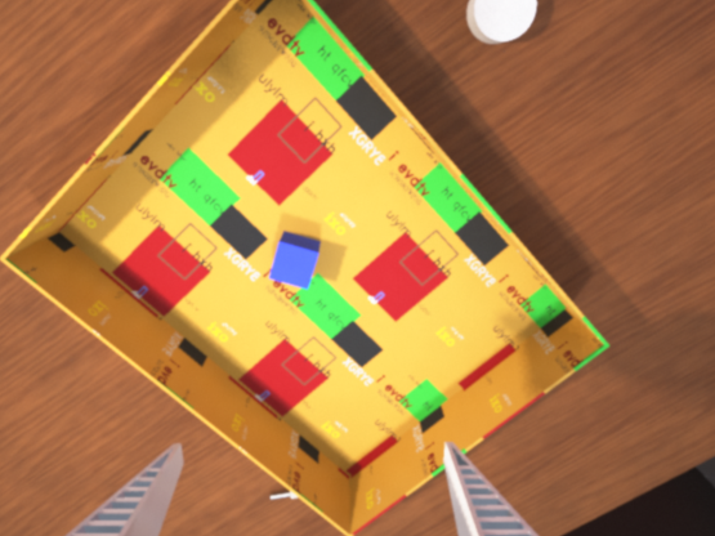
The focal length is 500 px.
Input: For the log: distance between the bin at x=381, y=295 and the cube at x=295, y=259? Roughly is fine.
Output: 3 inches
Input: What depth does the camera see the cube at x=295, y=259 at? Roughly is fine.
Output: 13 inches
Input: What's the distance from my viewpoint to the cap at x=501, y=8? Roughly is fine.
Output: 11 inches
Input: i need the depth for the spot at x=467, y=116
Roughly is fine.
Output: 13 inches
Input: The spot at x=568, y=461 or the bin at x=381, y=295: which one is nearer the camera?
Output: the bin at x=381, y=295
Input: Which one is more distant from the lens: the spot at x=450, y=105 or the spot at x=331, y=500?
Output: the spot at x=331, y=500
